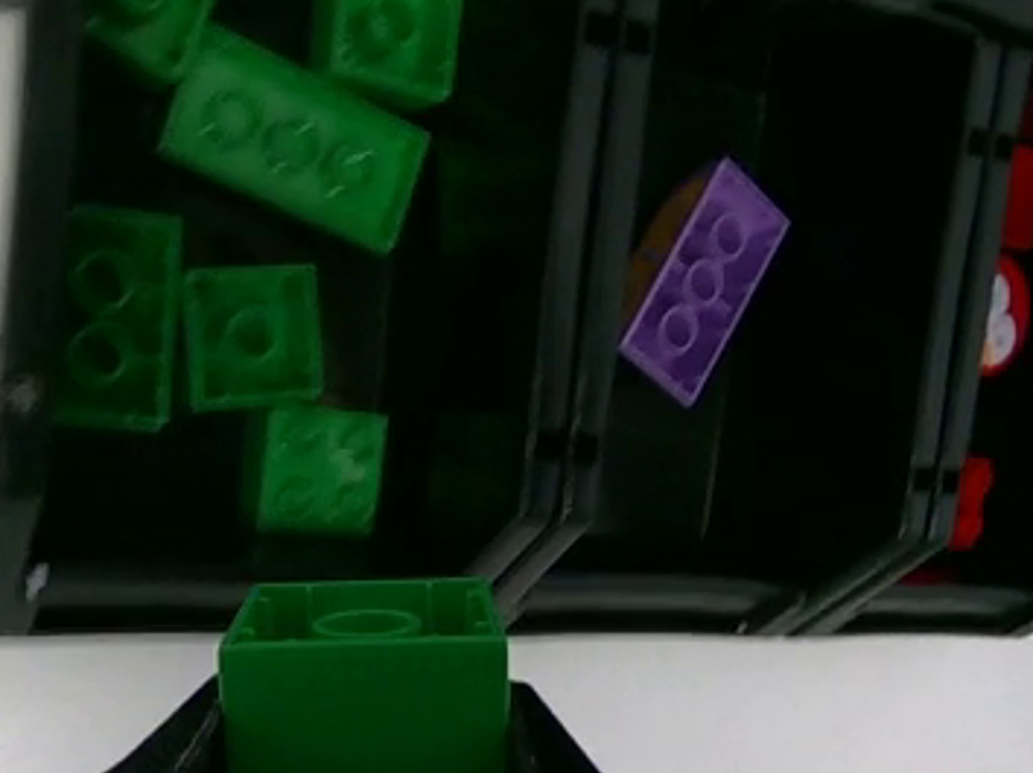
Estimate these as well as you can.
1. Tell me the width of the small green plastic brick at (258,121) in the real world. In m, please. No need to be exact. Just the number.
0.03
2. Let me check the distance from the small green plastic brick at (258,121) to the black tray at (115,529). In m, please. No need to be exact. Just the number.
0.11
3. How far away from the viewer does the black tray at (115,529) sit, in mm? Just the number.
287
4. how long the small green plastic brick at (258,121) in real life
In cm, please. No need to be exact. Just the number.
6
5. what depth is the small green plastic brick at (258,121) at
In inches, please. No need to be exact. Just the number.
11
